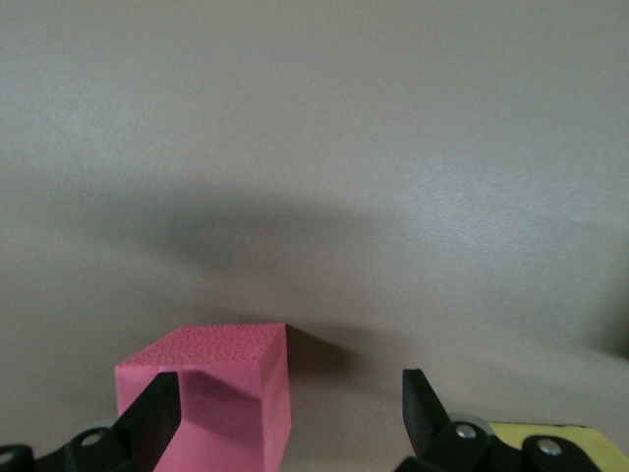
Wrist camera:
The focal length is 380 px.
If you want to line up with the yellow cube @ column 595, row 445, is it a left or a right move?
Answer: right
If you want to line up with the red cube @ column 212, row 393, is it a left or a right move?
Answer: left
need the TCP aimed at the yellow cube @ column 595, row 445, camera frame up or down?
Answer: down
Looking at this photo, what's the depth of the yellow cube @ column 595, row 445?
Answer: 181 millimeters
